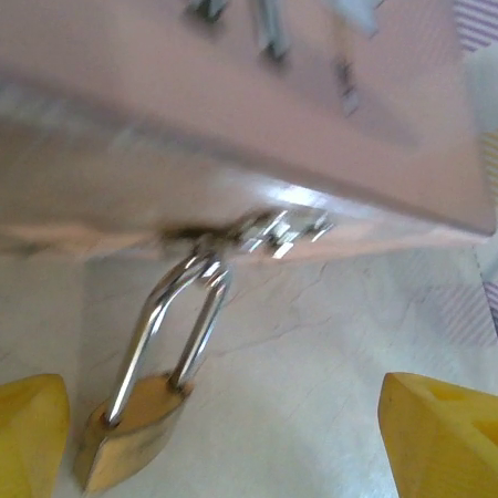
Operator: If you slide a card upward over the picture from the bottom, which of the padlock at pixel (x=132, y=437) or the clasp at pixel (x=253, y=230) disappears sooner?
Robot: The padlock.
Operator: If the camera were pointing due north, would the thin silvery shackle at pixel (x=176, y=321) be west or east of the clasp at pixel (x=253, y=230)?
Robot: West.
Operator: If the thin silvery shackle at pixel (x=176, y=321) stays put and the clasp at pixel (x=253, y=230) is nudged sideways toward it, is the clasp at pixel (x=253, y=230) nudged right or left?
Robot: Left.
